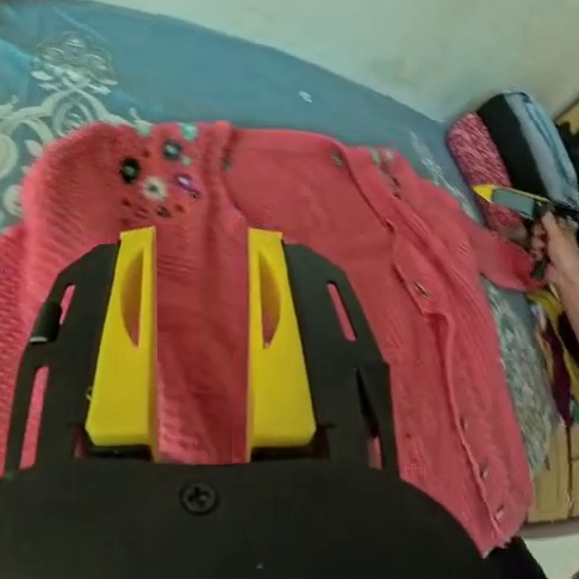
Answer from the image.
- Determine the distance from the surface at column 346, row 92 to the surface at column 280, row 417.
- 25.7 inches
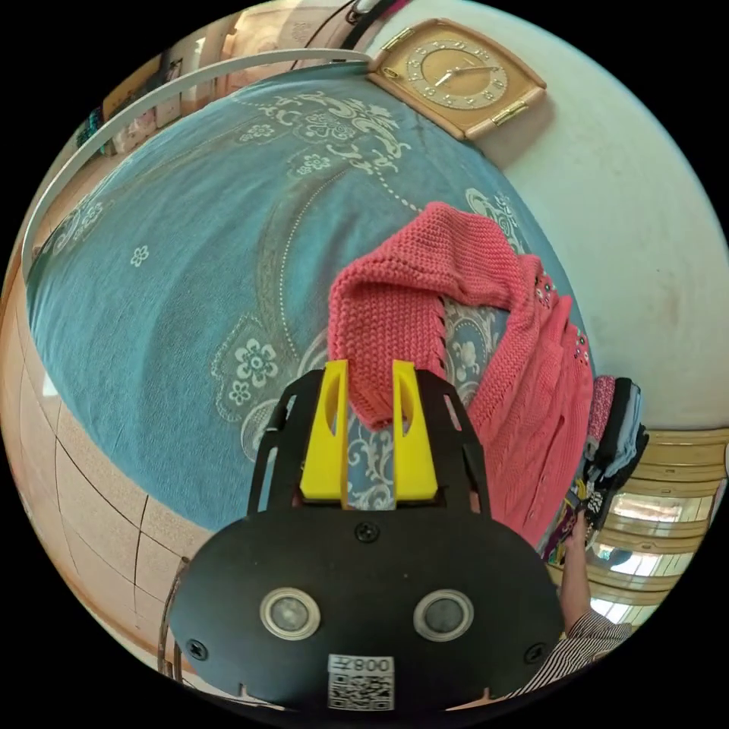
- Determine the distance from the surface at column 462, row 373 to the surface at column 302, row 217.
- 9.9 inches
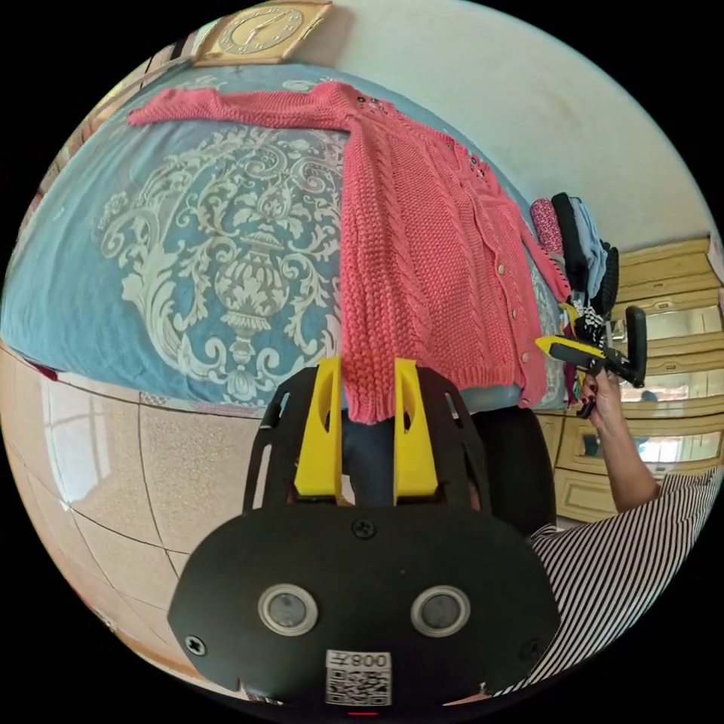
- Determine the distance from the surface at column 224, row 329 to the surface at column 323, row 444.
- 5.3 inches
